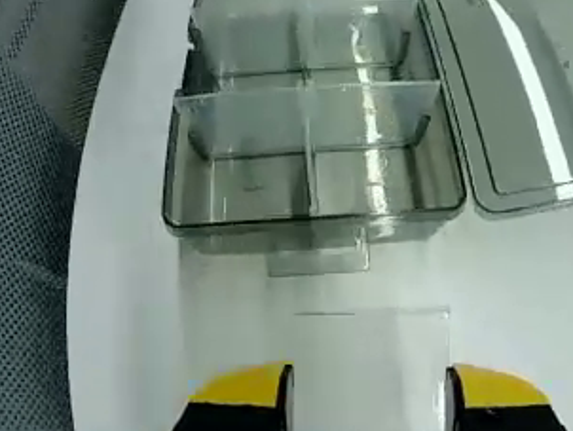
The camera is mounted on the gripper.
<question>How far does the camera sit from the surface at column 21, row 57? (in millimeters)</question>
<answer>about 212 mm</answer>
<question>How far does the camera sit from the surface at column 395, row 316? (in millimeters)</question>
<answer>about 174 mm</answer>
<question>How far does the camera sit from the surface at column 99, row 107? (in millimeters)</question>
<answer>about 230 mm</answer>
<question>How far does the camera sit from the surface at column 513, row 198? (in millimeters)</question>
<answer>about 142 mm</answer>
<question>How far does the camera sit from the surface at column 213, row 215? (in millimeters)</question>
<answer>about 197 mm</answer>
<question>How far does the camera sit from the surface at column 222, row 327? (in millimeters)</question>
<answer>about 180 mm</answer>
